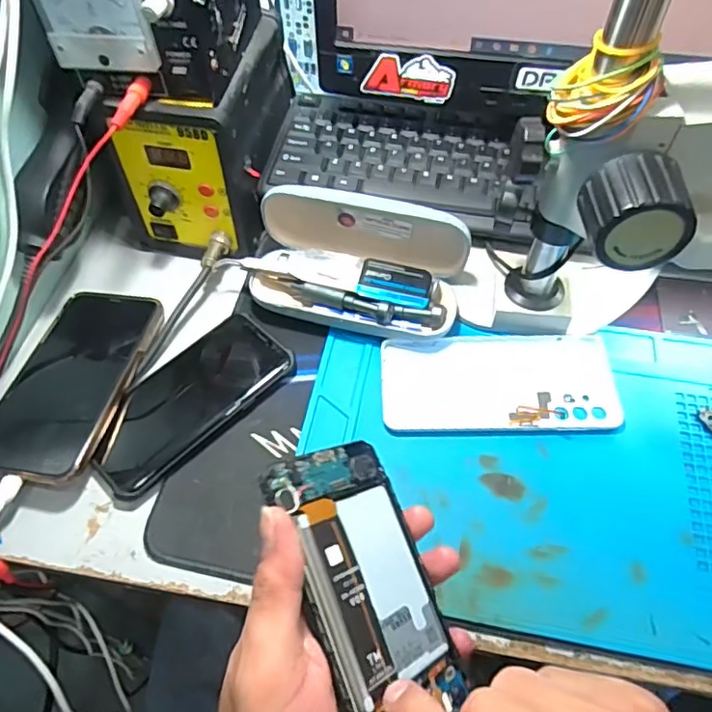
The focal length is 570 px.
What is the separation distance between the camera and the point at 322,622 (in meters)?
0.230

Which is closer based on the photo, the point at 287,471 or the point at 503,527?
the point at 287,471

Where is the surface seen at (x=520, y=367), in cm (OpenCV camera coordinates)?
(12.0, 0.8, 41.6)

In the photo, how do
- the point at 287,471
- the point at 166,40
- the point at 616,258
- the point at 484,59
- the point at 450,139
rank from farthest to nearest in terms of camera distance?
the point at 450,139 → the point at 484,59 → the point at 166,40 → the point at 616,258 → the point at 287,471

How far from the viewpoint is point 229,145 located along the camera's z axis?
401mm

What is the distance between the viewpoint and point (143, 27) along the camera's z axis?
1.115ft

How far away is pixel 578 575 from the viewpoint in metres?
0.340

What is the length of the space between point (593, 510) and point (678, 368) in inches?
5.30

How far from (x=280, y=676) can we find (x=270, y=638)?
13mm

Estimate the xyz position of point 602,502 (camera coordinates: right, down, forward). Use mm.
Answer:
(159, 94, 367)

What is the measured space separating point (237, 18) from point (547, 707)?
0.435m

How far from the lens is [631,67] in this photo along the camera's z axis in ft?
0.922

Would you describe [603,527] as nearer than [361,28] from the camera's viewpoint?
Yes

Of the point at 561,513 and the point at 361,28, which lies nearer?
the point at 561,513

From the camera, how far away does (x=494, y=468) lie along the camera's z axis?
378 mm

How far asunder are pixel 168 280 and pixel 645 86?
37.0 centimetres

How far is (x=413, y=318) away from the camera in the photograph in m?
0.426

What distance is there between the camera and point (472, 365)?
0.420m

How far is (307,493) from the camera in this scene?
10.06 inches

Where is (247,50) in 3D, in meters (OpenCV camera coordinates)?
(-0.079, -0.224, 0.418)

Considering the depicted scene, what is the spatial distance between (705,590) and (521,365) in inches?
6.94

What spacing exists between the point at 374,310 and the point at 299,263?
0.075 metres

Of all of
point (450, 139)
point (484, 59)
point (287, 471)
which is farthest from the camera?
point (450, 139)
